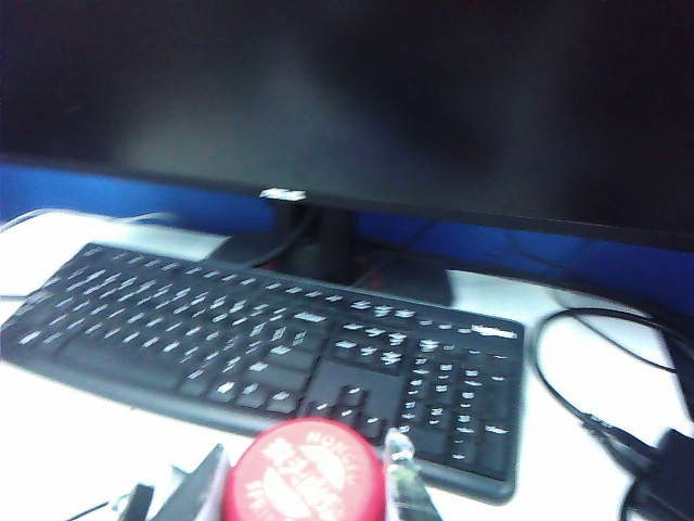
**Question:** The dark monitor at (380, 98) is how far from the camera? A rough figure will do.
**Answer:** 0.31 metres.

**Question:** how far is it the cap at (307, 472) to pixel (542, 131)
A rough figure will do.
**Answer:** 0.27 metres.

**Question:** I'd like to know which is nearer the camera: the cap at (307, 472) or pixel (542, 131).
**Answer:** The cap at (307, 472).

